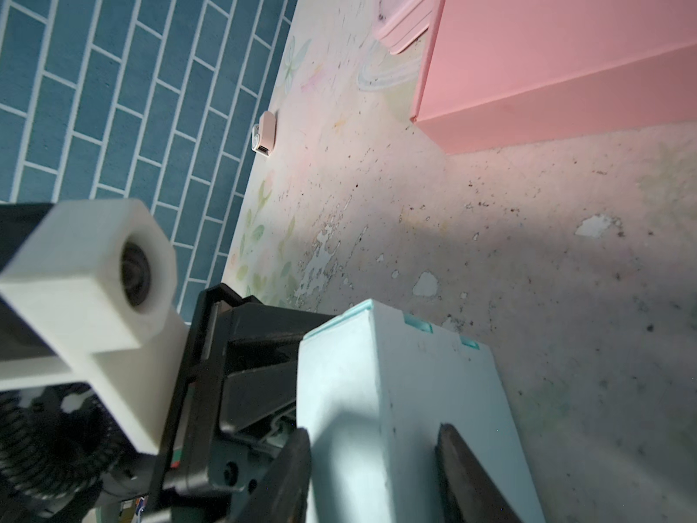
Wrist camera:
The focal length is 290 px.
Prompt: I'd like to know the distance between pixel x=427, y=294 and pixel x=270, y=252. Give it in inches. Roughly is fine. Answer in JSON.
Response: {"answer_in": 12}

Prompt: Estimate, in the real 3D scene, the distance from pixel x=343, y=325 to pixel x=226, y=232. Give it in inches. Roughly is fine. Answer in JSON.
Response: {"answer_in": 24}

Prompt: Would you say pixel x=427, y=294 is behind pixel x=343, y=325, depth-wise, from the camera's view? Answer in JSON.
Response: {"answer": true}

